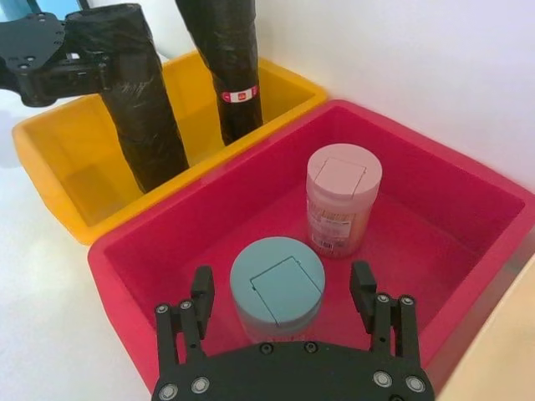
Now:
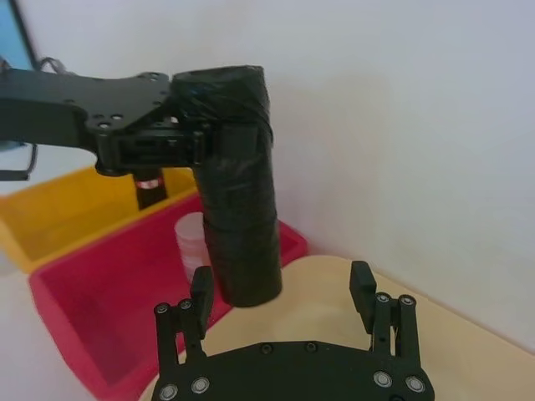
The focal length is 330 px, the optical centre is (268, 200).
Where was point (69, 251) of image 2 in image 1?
[143, 210]
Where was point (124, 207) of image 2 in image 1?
[198, 131]
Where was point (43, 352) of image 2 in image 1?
[123, 352]
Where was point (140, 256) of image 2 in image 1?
[239, 209]
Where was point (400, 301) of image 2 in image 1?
on the gripper
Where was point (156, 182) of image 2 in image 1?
[251, 93]
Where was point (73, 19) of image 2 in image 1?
out of view
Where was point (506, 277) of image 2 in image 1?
out of view
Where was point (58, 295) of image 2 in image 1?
[134, 275]
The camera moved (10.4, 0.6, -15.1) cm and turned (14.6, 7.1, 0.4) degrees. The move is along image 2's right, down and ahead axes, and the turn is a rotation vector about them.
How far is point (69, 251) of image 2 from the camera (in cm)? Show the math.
In image 1: (143, 210)
Lens distortion: small
Without the rotation = (143, 210) rotated by (-14.6, -7.1, -0.4) degrees = (87, 301)
Shift in y = 301 - 251 = 50 px
Pixels from centre = 301 - 200 = 101 px
Depth = (focal length × move down - pixels from centre × move ahead) / shift = (330 × 0.6 - 101 × (-15.1)) / 50 = (198 - (-1525.1)) / 50 = 1723.1 / 50 = 34.5 cm
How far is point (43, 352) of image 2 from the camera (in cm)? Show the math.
In image 1: (123, 352)
Lens distortion: small
Without the rotation = (123, 352) rotated by (-14.6, -7.1, -0.4) degrees = (40, 490)
Shift in y = 490 - 352 = 138 px
Pixels from centre = 490 - 200 = 290 px
Depth = (focal length × move down - pixels from centre × move ahead) / shift = (330 × 0.6 - 290 × (-15.1)) / 138 = (198 - (-4379)) / 138 = 4577 / 138 = 33.2 cm
